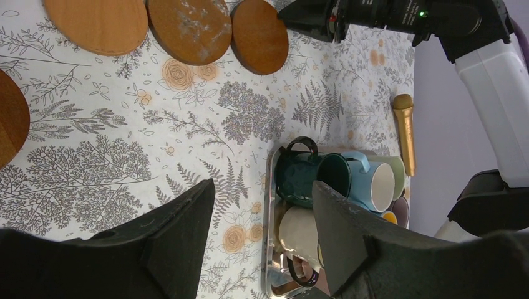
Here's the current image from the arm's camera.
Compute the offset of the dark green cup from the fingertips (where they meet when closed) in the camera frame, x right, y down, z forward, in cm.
(4.8, 1.4, 25.3)
